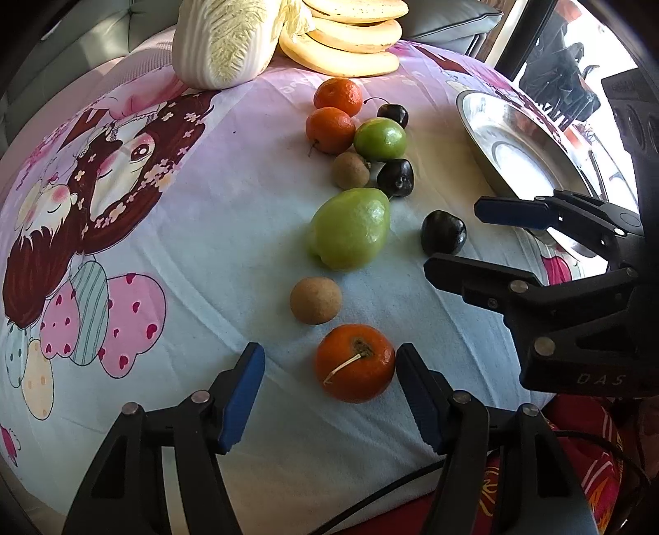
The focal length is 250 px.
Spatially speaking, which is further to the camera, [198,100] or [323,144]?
[198,100]

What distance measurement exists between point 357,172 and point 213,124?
137mm

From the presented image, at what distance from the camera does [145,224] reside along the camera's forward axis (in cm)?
13.6

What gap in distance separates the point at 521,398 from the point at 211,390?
0.182m

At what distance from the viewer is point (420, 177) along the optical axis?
0.170m

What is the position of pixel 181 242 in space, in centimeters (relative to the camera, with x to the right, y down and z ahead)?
(-9.0, -2.5, 13.5)

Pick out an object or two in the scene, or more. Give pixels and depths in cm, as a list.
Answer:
- stemmed orange mandarin (355, 362): 9.8 cm

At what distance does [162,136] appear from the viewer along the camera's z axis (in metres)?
0.162

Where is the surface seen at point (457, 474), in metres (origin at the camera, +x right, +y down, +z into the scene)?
(0.030, 0.045, 0.041)

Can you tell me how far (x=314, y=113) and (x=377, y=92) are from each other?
119 mm

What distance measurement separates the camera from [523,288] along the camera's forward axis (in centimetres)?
7.3

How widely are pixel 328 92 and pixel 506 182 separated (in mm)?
153

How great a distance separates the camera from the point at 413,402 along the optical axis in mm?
85

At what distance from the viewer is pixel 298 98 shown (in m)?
0.184

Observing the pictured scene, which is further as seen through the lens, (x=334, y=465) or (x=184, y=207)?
(x=184, y=207)

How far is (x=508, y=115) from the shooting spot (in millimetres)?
211

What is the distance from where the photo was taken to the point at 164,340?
4.52 inches
